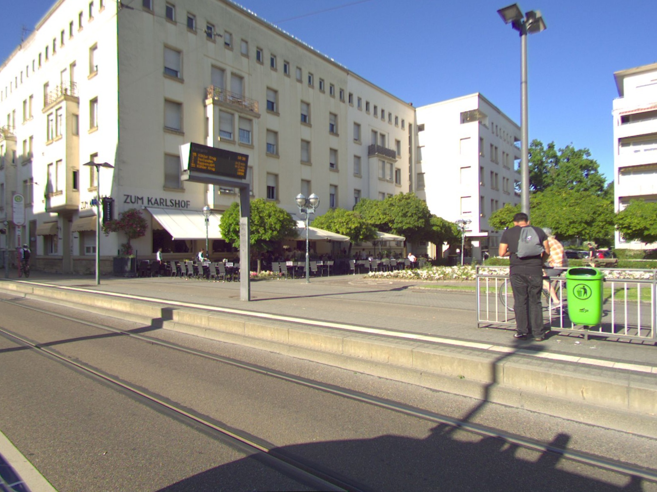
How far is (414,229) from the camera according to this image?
1334 inches

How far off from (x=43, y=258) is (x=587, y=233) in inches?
1551

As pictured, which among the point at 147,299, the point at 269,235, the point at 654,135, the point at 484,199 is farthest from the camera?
the point at 484,199

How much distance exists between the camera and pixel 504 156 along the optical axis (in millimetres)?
54601

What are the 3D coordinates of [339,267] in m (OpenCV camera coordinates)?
(0.69, 1.35, 26.39)

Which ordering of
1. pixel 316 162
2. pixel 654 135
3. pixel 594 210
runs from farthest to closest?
1. pixel 654 135
2. pixel 316 162
3. pixel 594 210

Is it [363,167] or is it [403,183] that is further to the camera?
[403,183]

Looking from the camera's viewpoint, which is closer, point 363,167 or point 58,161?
point 58,161

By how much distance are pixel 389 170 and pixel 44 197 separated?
31764 millimetres

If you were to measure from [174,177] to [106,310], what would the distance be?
687 inches

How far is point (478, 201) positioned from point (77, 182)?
127 ft

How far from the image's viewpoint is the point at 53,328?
7899 millimetres

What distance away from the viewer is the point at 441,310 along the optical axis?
8.51 m

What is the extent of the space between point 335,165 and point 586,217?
66.3ft

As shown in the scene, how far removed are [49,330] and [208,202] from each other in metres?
19.4

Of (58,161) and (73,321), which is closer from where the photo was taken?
(73,321)

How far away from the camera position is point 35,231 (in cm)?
3212

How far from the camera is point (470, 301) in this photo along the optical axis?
11.2m

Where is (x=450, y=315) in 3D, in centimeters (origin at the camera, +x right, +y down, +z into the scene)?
(230, 129, 791)

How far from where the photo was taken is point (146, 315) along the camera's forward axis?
861 centimetres

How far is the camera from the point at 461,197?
4732cm

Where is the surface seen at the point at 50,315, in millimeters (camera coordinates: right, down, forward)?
(-6809, 1671, 9691)

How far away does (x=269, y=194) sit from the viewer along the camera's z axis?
35.5 m
